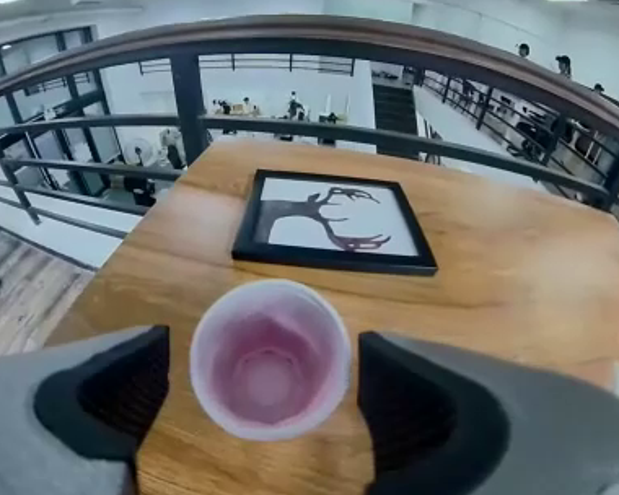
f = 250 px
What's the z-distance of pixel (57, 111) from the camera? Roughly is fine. ~284 centimetres
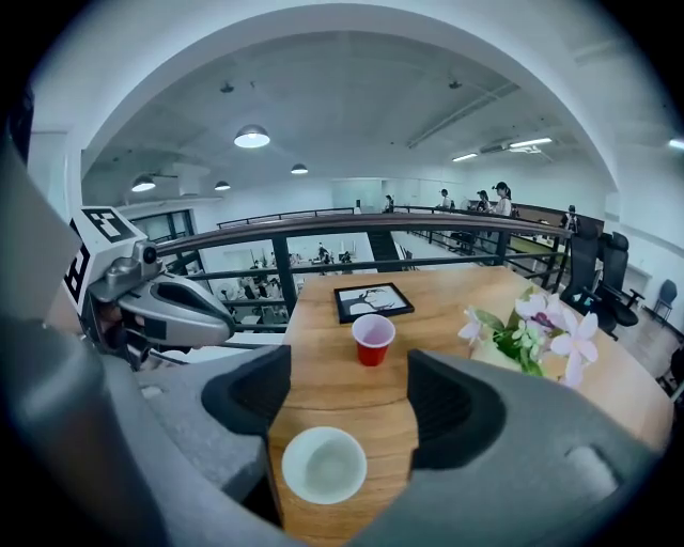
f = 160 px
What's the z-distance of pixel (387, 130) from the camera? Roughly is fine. ~373 centimetres
